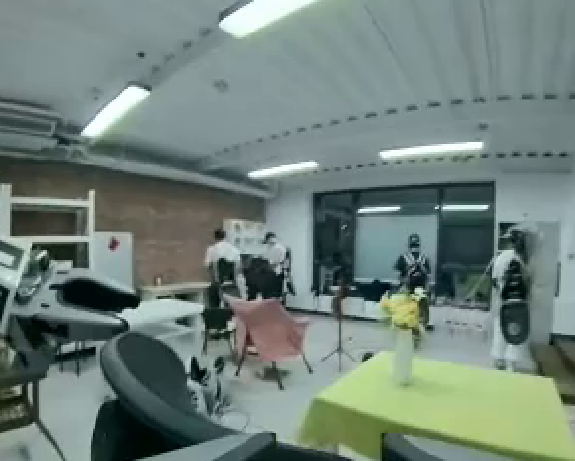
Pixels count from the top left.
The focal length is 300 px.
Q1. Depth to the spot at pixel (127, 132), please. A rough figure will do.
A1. 3.9 metres.

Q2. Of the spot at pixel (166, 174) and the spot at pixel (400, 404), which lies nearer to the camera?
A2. The spot at pixel (400, 404).

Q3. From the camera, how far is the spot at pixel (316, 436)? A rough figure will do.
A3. 0.9 metres.

